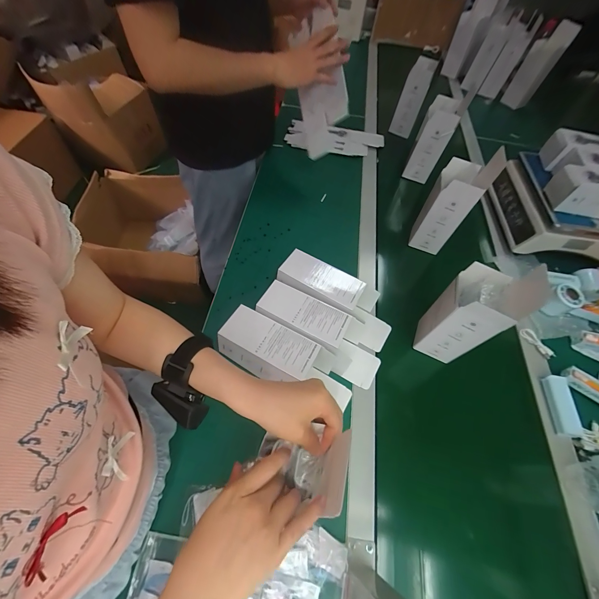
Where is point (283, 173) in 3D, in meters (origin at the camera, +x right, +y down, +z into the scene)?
(-0.049, -0.380, 0.882)

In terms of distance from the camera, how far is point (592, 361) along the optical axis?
24.03 inches

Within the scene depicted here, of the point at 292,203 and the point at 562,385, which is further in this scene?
the point at 292,203

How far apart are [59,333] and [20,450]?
0.219 ft

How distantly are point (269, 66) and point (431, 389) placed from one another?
0.98 m

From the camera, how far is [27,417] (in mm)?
167

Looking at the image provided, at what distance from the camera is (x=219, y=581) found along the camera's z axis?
0.707 ft

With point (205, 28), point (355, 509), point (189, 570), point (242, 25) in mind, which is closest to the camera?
point (189, 570)

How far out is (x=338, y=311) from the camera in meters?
0.54

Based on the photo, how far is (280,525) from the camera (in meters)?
0.25

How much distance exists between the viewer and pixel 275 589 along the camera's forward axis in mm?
360

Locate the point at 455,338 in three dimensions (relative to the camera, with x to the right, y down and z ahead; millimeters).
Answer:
(269, 67, 505)

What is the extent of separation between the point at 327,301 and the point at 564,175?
631 mm

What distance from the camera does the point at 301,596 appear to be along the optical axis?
1.210 ft

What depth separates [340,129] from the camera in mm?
945

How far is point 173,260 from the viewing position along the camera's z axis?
121.8cm

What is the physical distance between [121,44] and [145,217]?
44.05 inches

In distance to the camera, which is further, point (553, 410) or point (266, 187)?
point (266, 187)

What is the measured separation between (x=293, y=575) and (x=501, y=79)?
181.5cm

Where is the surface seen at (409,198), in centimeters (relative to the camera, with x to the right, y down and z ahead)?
(35.6, -32.7, 94.0)

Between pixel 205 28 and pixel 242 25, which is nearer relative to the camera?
pixel 242 25

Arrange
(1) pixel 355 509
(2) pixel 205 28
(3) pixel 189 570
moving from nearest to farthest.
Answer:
(3) pixel 189 570
(1) pixel 355 509
(2) pixel 205 28

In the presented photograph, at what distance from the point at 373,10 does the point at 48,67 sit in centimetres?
172.8
